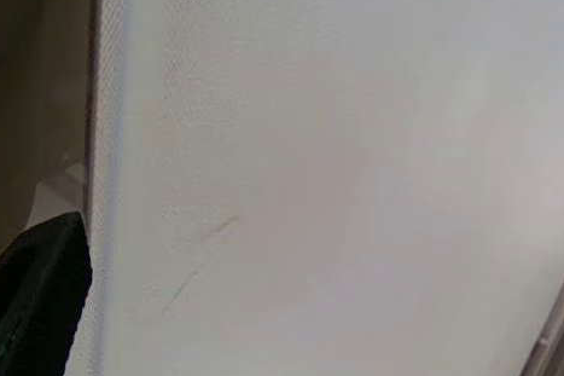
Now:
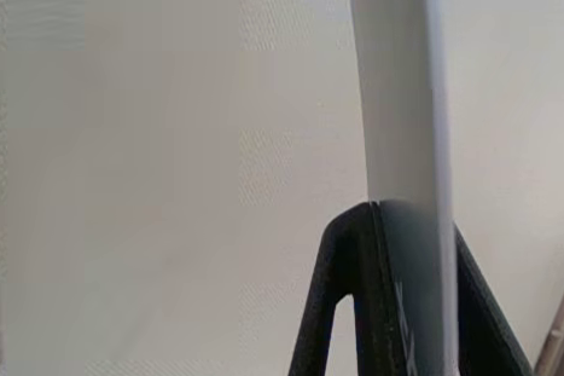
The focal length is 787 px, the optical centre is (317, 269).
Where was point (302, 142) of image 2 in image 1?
[343, 127]
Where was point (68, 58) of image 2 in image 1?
[168, 33]
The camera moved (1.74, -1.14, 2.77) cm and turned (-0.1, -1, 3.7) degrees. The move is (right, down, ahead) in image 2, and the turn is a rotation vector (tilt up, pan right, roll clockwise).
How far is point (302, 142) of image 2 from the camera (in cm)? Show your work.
In image 1: (343, 127)
Lens distortion: small
With the camera's turn undone = (343, 127) rotated by (0.1, 1, -3.7) degrees = (347, 124)
Parallax in x = 347 - 302 = 45 px
Pixels from centre = 347 - 317 = 30 px
Depth = (focal length * move right - pixels from centre * move ahead) / parallax = (787 * 1.74 - 30 * 2.77) / 45 = (1369.38 - 83.1) / 45 = 1286.28 / 45 = 28.6 cm
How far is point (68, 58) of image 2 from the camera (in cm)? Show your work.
In image 1: (168, 33)
Lens distortion: small
With the camera's turn undone = (168, 33) rotated by (0.1, 1, -3.7) degrees = (167, 42)
Parallax in x = 167 - 68 = 99 px
Pixels from centre = 167 - 317 = -150 px
Depth = (focal length * move right - pixels from centre * move ahead) / parallax = (787 * 1.74 - (-150) * 2.77) / 99 = (1369.38 - (-415.5)) / 99 = 1784.88 / 99 = 18.0 cm
